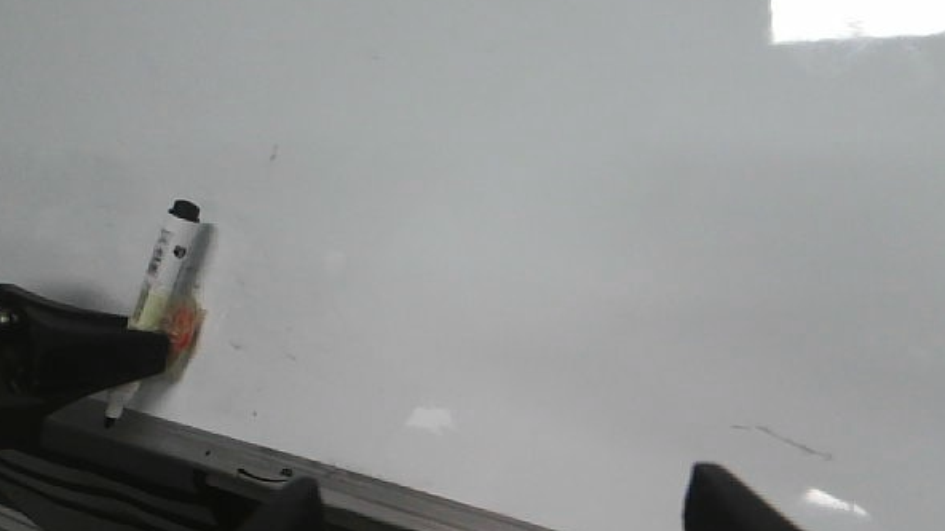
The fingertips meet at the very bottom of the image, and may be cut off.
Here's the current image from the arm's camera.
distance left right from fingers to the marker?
0.174m left
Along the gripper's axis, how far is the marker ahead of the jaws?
about 0.307m
